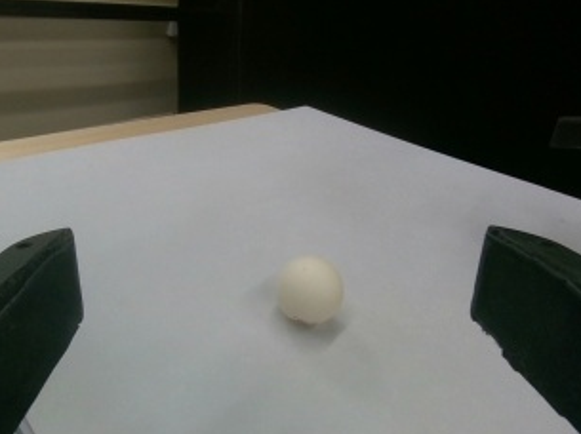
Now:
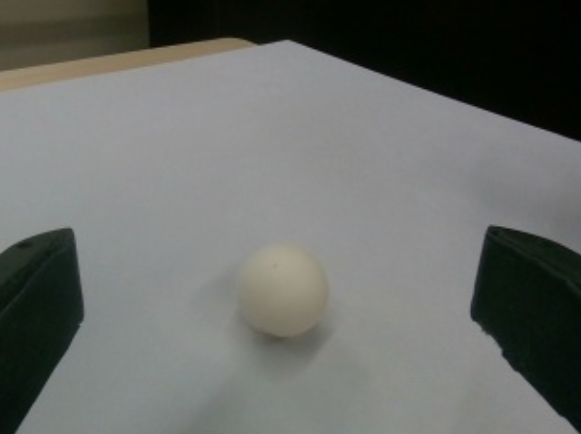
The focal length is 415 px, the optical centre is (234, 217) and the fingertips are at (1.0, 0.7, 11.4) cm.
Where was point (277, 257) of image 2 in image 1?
[305, 264]
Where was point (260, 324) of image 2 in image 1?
[293, 313]
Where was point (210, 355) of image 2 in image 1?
[256, 336]
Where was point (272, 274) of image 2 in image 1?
[303, 274]
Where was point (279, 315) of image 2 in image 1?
[308, 304]
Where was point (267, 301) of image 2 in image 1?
[299, 293]
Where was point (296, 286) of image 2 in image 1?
[320, 283]
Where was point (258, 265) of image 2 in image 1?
[291, 269]
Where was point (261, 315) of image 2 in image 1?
[295, 304]
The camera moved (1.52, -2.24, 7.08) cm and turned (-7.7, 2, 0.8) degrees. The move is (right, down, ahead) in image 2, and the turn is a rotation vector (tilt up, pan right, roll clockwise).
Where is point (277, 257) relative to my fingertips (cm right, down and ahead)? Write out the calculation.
Same point in image 1: (305, 264)
Lens distortion: small
With the camera's turn undone = (305, 264) rotated by (7.7, -2, -0.8) degrees = (290, 207)
Parallax in y = 207 - 257 = -50 px
Pixels from centre = 207 - 217 = -10 px
Depth = (focal length · move down - pixels from centre · move ahead) / parallax = (415 · (-2.24) - (-10) · 7.08) / (-50) = (-929.6 - (-70.8)) / (-50) = -858.8 / (-50) = 17.2 cm
Right of the camera = (x - centre x) · depth / focal length = (277 - 234) · 17.2 / 415 = 1.8 cm
Down from the camera = (y - centre y) · depth / focal length = (257 - 217) · 17.2 / 415 = 1.7 cm
From the fingertips = (right, down, depth) - fingertips = (1.8, 1.7, 17.2) - (1.0, 0.7, 11.4) = (0.8, 1.0, 5.8) cm
Would the fingertips close on that exact spot? no
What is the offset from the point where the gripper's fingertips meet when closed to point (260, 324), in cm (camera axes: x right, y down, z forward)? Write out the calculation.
Same point in image 1: (293, 313)
Lens distortion: small
With the camera's turn undone = (293, 313) rotated by (7.7, -2, -0.8) degrees = (278, 255)
Parallax in y = 255 - 324 = -69 px
Pixels from centre = 255 - 217 = 38 px
Depth = (focal length · move down - pixels from centre · move ahead) / parallax = (415 · (-2.24) - 38 · 7.08) / (-69) = (-929.6 - 269.04) / (-69) = -1198.64 / (-69) = 17.4 cm
Right of the camera = (x - centre x) · depth / focal length = (260 - 234) · 17.4 / 415 = 1.1 cm
Down from the camera = (y - centre y) · depth / focal length = (324 - 217) · 17.4 / 415 = 4.5 cm
From the fingertips = (right, down, depth) - fingertips = (1.1, 4.5, 17.4) - (1.0, 0.7, 11.4) = (0.1, 3.8, 6.0) cm
Would the fingertips close on that exact spot? no
